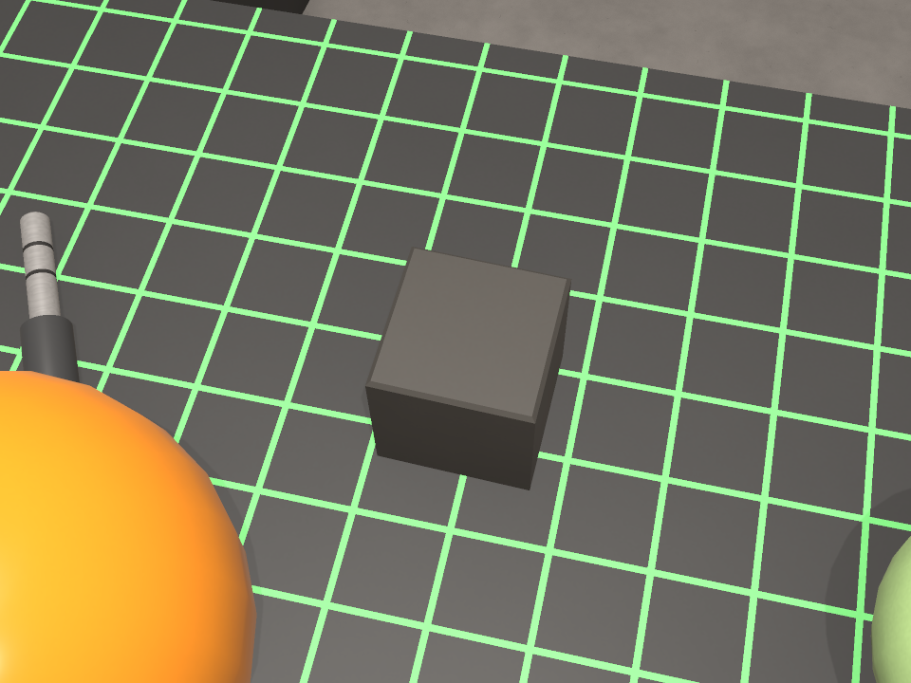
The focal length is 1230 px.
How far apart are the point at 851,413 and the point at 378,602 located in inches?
4.09

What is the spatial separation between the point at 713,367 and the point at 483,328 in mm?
59

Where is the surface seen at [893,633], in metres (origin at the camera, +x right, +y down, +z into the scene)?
(0.069, 0.046, 0.195)

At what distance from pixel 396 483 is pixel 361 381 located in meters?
0.025

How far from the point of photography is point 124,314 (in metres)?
0.268

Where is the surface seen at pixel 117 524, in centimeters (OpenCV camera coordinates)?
(-4.7, 2.5, 17.0)

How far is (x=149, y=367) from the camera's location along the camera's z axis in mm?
261

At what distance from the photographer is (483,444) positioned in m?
0.231

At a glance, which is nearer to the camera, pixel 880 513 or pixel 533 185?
pixel 880 513

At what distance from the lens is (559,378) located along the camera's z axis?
25.8cm

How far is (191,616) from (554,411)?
102mm

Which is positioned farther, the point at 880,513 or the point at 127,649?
the point at 880,513

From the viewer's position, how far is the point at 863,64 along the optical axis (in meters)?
1.394

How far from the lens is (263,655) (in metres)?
0.230

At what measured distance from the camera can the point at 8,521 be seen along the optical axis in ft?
0.535

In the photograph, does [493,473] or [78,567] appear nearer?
[78,567]

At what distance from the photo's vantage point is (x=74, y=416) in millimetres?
180

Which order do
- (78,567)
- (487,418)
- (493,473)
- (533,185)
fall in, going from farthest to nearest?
1. (533,185)
2. (493,473)
3. (487,418)
4. (78,567)

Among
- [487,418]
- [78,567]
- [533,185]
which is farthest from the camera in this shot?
[533,185]

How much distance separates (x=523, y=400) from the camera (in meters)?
0.220

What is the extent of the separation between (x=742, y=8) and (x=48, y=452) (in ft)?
4.560

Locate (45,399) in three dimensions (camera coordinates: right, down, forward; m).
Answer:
(-0.061, 0.009, 0.182)
